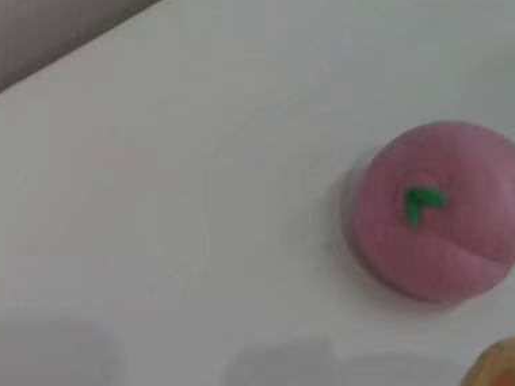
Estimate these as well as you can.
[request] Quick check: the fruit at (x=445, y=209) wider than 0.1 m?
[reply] No
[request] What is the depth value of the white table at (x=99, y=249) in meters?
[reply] 0.304 m from the camera.
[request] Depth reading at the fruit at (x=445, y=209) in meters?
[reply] Its depth is about 0.282 m.
